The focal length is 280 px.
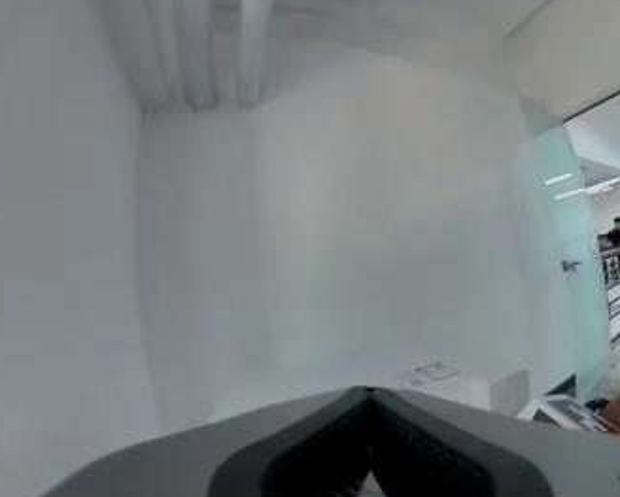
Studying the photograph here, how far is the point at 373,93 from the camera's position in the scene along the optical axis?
133.3 cm

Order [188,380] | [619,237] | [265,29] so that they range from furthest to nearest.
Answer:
[619,237]
[188,380]
[265,29]

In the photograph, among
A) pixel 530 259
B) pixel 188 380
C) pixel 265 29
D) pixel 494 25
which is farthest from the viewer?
pixel 494 25

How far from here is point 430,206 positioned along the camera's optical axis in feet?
4.249

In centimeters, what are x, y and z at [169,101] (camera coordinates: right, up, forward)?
(-59.9, 60.0, 109.0)

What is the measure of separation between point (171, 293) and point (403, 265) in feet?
3.127

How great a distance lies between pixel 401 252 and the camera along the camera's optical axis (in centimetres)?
123.0

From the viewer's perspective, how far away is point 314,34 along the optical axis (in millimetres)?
1351

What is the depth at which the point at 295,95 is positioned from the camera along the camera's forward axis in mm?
1244

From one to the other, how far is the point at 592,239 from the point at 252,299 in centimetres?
255.9

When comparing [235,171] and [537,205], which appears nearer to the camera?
[235,171]

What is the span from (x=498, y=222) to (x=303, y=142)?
45.09 inches

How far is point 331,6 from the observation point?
56.48 inches

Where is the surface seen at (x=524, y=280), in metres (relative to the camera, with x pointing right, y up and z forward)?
(1.249, -0.193, 1.373)

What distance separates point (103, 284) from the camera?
2.500ft

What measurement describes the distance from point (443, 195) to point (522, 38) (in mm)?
1864

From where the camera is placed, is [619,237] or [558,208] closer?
[558,208]

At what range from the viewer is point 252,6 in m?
0.717

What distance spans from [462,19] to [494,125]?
1.049 meters

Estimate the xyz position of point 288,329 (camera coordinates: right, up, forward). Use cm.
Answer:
(-8.9, -31.3, 109.3)

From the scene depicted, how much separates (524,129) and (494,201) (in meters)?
0.768

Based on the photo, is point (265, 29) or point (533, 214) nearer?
point (265, 29)

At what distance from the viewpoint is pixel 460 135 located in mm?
1415
